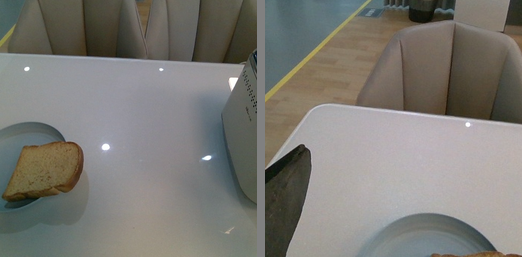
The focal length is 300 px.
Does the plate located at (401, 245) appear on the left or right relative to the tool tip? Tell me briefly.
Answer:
From what I can see, left.
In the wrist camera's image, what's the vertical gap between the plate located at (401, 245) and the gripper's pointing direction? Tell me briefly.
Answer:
Roughly 337 mm down.
